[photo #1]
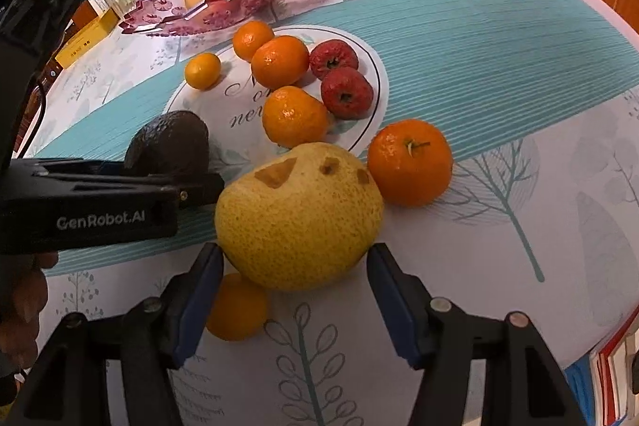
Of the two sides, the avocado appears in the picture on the left.
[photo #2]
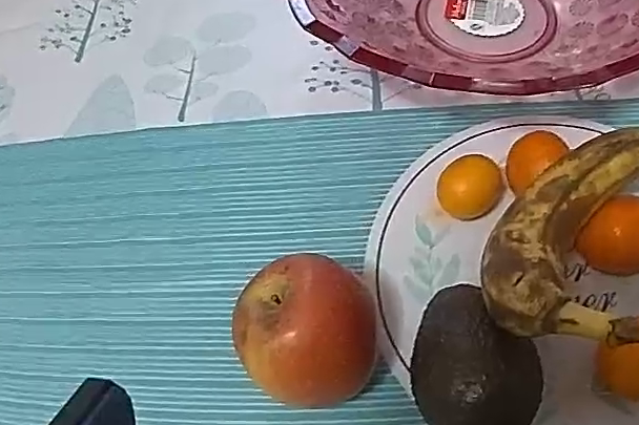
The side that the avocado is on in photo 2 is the right.
